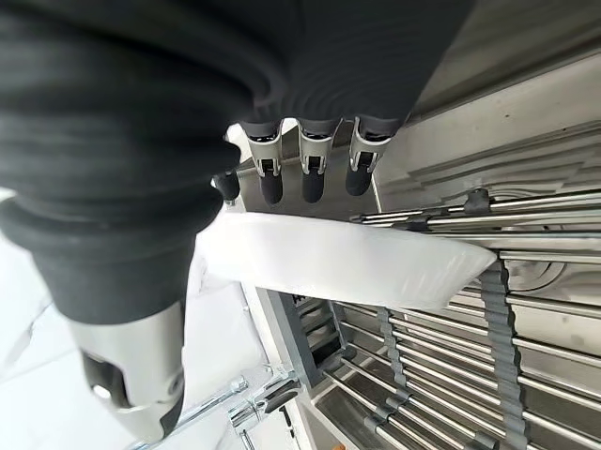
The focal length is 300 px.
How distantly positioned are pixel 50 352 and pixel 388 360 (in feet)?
1.416

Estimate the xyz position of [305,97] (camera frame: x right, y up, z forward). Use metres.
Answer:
(0.005, 0.038, 0.078)

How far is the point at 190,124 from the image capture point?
0.161ft

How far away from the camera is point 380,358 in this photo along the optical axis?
38.7cm

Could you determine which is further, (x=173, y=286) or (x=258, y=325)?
(x=258, y=325)

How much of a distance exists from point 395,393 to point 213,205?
14.90 inches

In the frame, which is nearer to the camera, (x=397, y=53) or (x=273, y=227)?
(x=397, y=53)

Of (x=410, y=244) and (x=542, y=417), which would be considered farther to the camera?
(x=542, y=417)

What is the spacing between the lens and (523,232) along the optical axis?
142mm

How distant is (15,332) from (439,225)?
1.540ft

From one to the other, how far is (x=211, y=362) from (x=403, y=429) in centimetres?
29.9

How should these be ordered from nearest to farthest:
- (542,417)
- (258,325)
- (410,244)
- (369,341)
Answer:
1. (410,244)
2. (542,417)
3. (369,341)
4. (258,325)

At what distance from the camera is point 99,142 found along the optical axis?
0.041 metres

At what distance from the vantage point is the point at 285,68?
62 mm

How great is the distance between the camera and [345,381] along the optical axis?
1.348 feet

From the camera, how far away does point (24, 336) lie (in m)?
0.361

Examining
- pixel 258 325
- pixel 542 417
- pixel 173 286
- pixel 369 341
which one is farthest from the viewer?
pixel 258 325

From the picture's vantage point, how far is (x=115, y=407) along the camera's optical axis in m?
0.067

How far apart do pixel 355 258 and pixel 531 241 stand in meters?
0.085

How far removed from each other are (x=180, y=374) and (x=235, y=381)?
48.5cm

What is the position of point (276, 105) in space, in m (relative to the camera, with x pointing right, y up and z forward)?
(-0.002, 0.037, 0.080)

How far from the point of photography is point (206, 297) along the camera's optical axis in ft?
1.550

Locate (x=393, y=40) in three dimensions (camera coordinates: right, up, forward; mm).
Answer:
(23, 43, 63)
